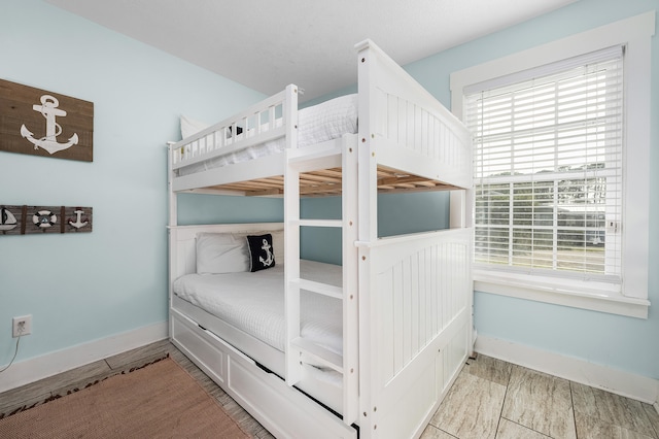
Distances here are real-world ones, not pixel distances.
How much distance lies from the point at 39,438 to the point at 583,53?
3668 millimetres

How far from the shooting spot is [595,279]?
5.75 feet

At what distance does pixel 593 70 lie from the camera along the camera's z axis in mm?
1734

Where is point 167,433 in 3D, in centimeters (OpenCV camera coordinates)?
(-80, 105, 134)

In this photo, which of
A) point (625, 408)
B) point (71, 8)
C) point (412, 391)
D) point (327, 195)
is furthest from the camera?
point (327, 195)

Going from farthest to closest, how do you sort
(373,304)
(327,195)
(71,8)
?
(327,195) → (71,8) → (373,304)

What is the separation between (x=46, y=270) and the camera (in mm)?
1808

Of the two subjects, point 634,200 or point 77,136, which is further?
point 77,136

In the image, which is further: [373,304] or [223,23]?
[223,23]

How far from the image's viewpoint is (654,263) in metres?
1.56

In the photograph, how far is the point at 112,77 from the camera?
2053 millimetres

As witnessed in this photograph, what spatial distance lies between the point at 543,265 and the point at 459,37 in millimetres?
1807

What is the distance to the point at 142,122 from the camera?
222 centimetres

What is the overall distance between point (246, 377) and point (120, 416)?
2.23 ft

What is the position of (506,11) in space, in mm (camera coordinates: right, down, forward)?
(1176, -1381, 1814)

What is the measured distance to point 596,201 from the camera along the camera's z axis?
1729mm

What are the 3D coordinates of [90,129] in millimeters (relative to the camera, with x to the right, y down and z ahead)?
(-1703, -641, 1938)

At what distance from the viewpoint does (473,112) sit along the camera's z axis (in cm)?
218

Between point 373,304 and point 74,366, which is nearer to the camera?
point 373,304

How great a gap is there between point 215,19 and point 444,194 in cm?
216

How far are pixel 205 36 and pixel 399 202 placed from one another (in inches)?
82.7

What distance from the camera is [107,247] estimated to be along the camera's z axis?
2.05 m

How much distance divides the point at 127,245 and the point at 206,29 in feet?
5.78
